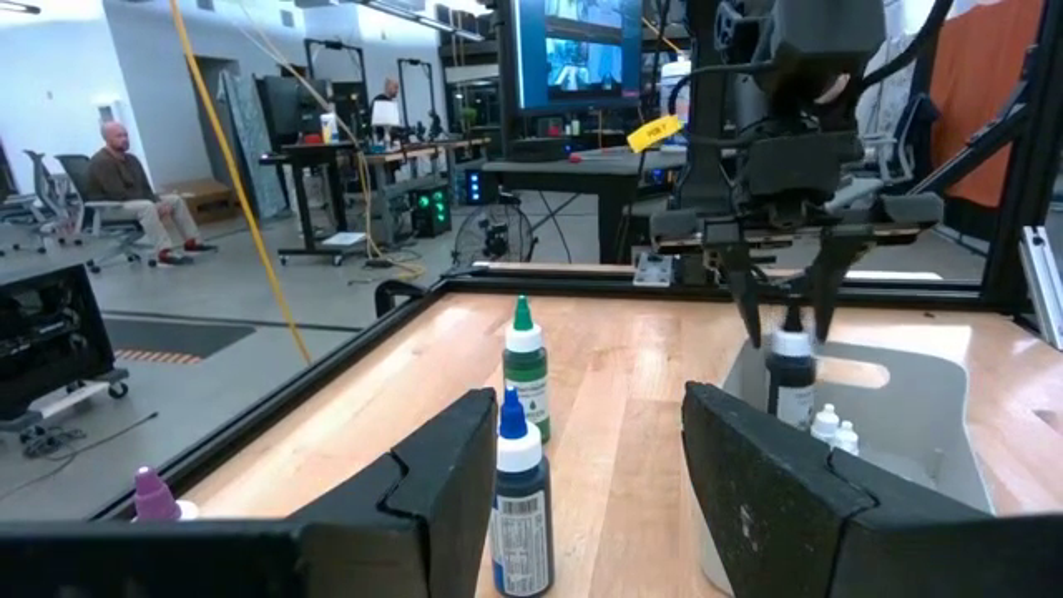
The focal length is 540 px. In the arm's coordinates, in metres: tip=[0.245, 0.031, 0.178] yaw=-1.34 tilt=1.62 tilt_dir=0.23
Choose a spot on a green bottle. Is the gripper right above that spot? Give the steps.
Green bottle: at (525, 349)
Where the gripper would land: below the image
Gap right in the image ≈ -0.022 m
Gap up in the image ≈ 0.281 m
Image right, in the arm's axes = (cos(yaw), sin(yaw)) = (cos(-1.34), sin(-1.34)) = (0.229, -0.973)
Image up, in the arm's axes = (-sin(yaw), cos(yaw)) = (0.973, 0.229)
Move = gap right · image right + gap up · image up = -0.022 · (0.229, -0.973) + 0.281 · (0.973, 0.229) = (0.268, 0.086) m
Goal = tip + move = (0.245, 0.031) + (0.268, 0.086) = (0.513, 0.117) m
Distance to move = √(0.268² + 0.086²) = 0.281 m
Lined up (within 0.02 m)? 0.281 ≥ 0.02, so no
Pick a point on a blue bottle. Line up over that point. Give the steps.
Blue bottle: at (522, 514)
Where the gripper would land: below the image
Gap right in the image ≈ -0.022 m
Gap up in the image ≈ 0.135 m
Image right, in the arm's axes = (cos(yaw), sin(yaw)) = (cos(-1.34), sin(-1.34)) = (0.229, -0.973)
Image up, in the arm's axes = (-sin(yaw), cos(yaw)) = (0.973, 0.229)
Move = gap right · image right + gap up · image up = -0.022 · (0.229, -0.973) + 0.135 · (0.973, 0.229) = (0.126, 0.052) m
Goal = tip + move = (0.245, 0.031) + (0.126, 0.052) = (0.371, 0.083) m
Distance to move = √(0.126² + 0.052²) = 0.136 m
Lined up already (within 0.02 m)? 0.136 ≥ 0.02, so no
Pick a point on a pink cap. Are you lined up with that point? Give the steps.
Pink cap: at (153, 497)
Where the gripper would land: below the image
Gap right in the image ≈ -0.174 m
Gap up in the image ≈ 0.090 m
Image right, in the arm's axes = (cos(yaw), sin(yaw)) = (cos(-1.34), sin(-1.34)) = (0.229, -0.973)
Image up, in the arm's axes = (-sin(yaw), cos(yaw)) = (0.973, 0.229)
Move = gap right · image right + gap up · image up = -0.174 · (0.229, -0.973) + 0.090 · (0.973, 0.229) = (0.048, 0.190) m
Goal = tip + move = (0.245, 0.031) + (0.048, 0.190) = (0.293, 0.221) m
Distance to move = √(0.048² + 0.190²) = 0.196 m
Lined up (within 0.02 m)? 0.196 ≥ 0.02, so no
